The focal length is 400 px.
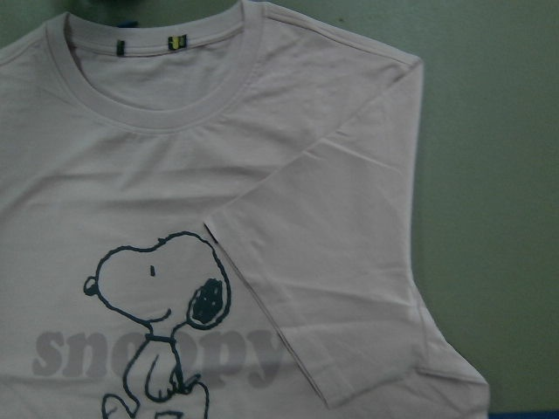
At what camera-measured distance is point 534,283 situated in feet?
0.99

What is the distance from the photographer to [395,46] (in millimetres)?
329

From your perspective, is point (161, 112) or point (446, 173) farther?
point (161, 112)

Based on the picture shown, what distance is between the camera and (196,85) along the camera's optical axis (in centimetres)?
34.2

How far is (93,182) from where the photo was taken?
0.34m

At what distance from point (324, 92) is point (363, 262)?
0.14m

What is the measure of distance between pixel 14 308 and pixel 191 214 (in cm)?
16.9

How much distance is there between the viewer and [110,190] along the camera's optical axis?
1.113 ft

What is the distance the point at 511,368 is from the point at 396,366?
8.3 centimetres

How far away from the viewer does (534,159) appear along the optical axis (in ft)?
1.02

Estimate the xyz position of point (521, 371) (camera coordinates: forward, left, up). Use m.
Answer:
(0.295, -0.176, -0.120)

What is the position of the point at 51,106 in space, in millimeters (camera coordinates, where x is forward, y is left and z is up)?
(352, 200, 89)

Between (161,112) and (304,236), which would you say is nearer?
(304,236)

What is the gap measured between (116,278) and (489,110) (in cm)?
32.7

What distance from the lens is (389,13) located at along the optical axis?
0.33m

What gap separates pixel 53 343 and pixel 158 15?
29.0cm

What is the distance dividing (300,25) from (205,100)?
4.00 inches

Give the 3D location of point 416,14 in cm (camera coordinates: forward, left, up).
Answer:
(33.0, -11.1, 15.9)

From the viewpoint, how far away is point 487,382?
11.66 inches

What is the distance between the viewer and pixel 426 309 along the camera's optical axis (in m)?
0.30
